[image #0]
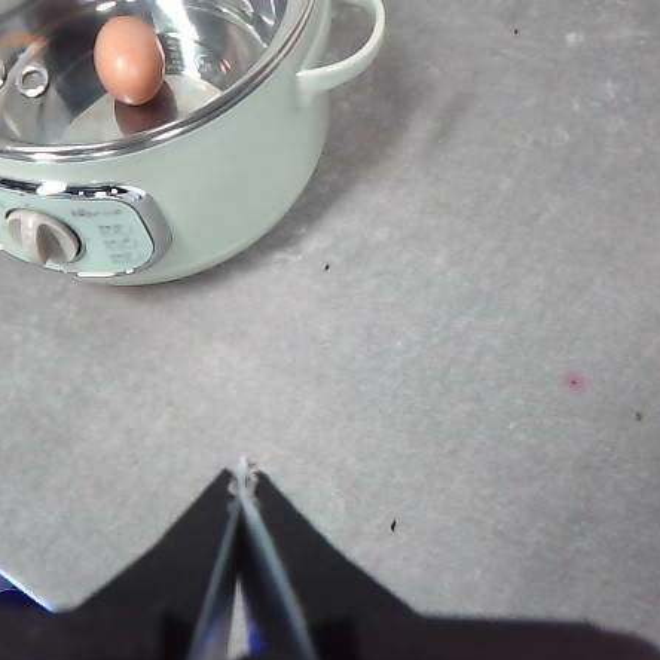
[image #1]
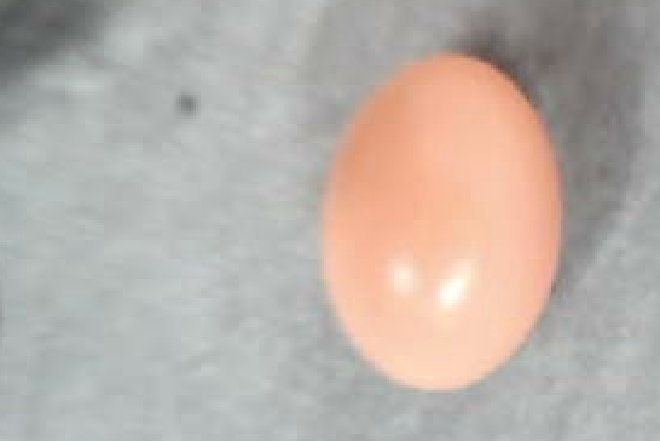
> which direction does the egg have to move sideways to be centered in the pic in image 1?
left
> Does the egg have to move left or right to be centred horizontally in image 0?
right
